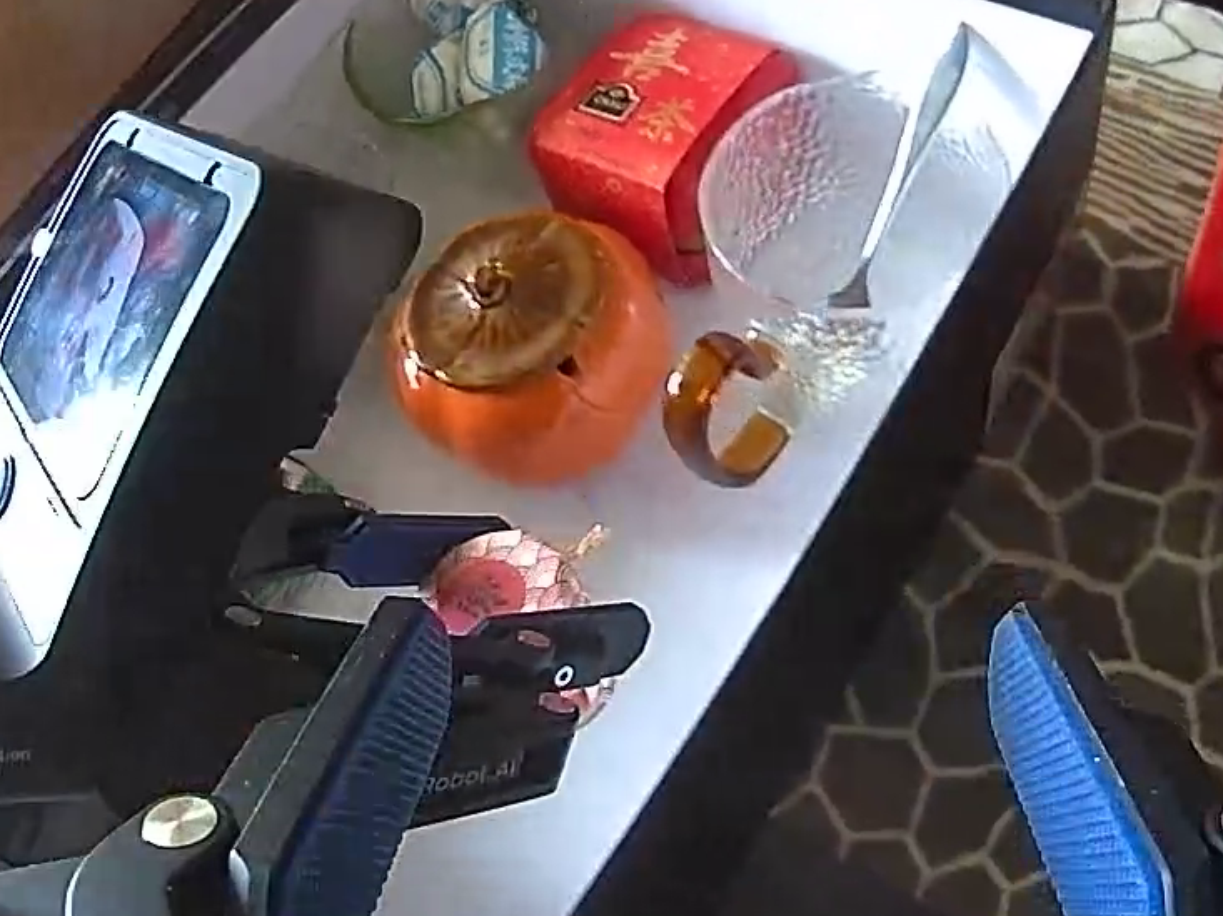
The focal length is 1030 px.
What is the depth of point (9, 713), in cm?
9.5
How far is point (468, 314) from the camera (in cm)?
30.1
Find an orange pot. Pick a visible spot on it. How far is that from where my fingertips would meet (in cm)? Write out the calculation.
Where the fingertips would meet: at (723, 644), depth ≈ 12.9 cm
Orange pot: at (531, 347), depth ≈ 29.1 cm
Forward = object depth - fingertip depth = 29.1 - 12.9 = 16.2 cm
Right of the fingertips ≈ -5.3 cm
Down from the fingertips ≈ -4.0 cm
Total distance = √(forward² + right² + down²) = √(16.2² + (-5.3)² + (-4.0)²) = 17.5 cm
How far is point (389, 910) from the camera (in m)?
0.272
